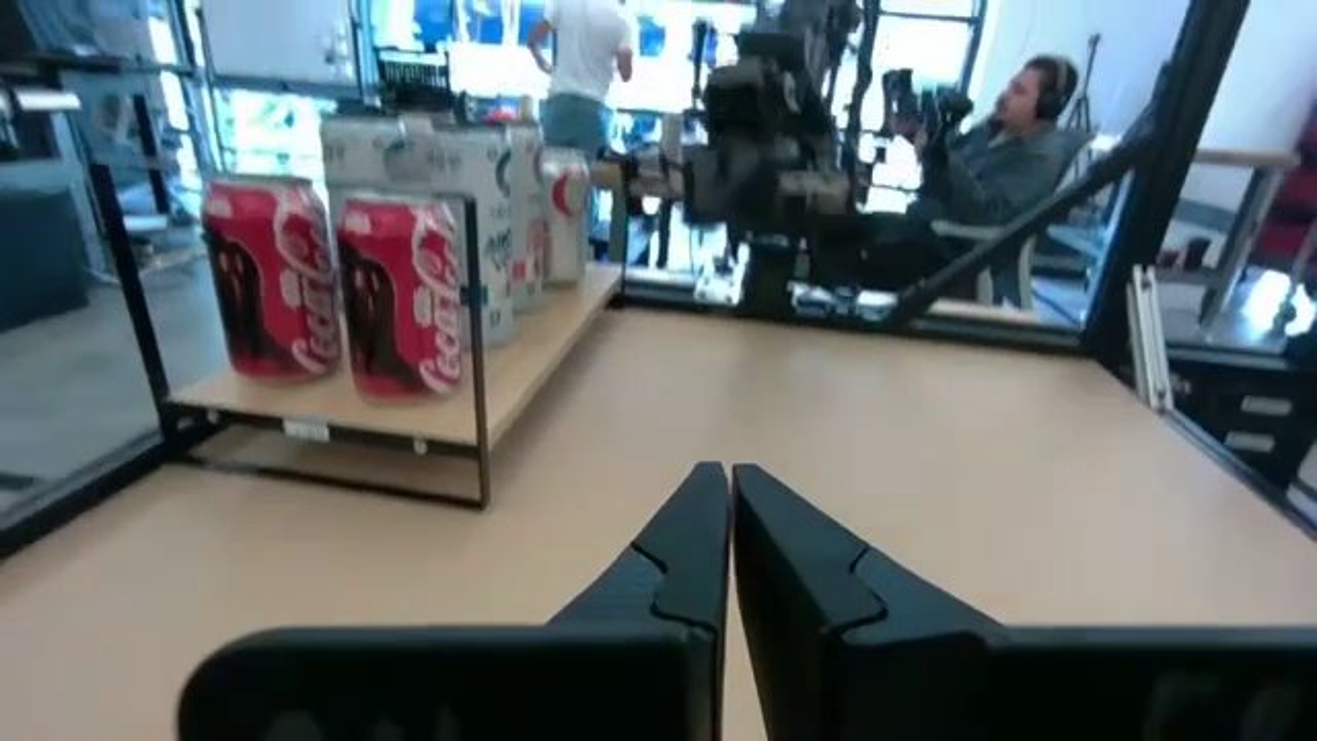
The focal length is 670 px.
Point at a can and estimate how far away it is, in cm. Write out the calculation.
Location: (400, 245)
Endpoints: (392, 195), (412, 398)
Size in pixels = sqrt((412 - 392)^2 + (398 - 195)^2) = 204 px
Real size ≈ 11.8 cm
Depth = focal length * real size / size in pixels = 670 * 11.8 / 204 = 38.8 cm
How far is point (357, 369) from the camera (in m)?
0.401
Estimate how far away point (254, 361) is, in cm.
40.6
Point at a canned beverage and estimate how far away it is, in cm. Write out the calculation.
Location: (262, 213)
Endpoints: (259, 178), (285, 378)
Size in pixels = sqrt((285 - 259)^2 + (378 - 178)^2) = 202 px
Real size ≈ 11.9 cm
Depth = focal length * real size / size in pixels = 670 * 11.9 / 202 = 39.5 cm
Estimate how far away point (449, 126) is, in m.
0.457
